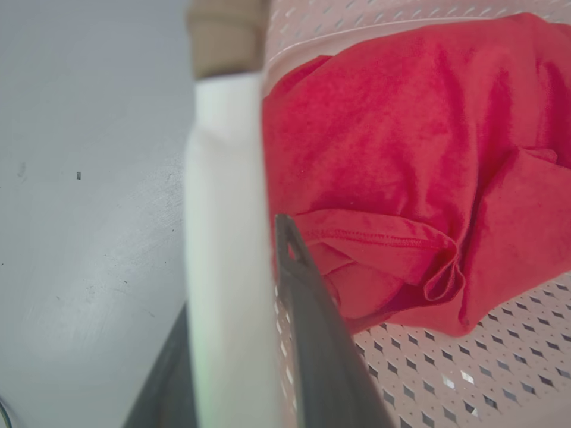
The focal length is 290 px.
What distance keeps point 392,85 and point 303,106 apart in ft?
0.191

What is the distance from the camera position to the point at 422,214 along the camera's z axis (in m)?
0.199

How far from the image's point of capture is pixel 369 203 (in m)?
0.197

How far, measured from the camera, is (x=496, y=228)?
0.680ft

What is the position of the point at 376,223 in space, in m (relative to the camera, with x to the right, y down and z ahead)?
(0.058, 0.006, 0.190)

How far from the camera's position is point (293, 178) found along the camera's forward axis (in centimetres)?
18.9

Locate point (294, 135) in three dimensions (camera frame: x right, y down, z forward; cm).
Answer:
(0.6, -5.1, 18.7)

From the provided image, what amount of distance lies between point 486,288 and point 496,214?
0.182 feet

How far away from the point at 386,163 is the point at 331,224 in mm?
54

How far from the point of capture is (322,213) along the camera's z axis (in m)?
0.187

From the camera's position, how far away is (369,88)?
0.185 meters

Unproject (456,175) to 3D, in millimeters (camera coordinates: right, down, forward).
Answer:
(112, -26, 196)

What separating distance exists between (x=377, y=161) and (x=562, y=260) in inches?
6.15

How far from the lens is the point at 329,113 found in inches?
7.32

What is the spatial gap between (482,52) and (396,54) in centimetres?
5.3

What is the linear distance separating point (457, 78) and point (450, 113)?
0.071ft

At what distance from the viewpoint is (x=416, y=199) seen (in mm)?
196

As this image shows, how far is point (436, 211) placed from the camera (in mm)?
202
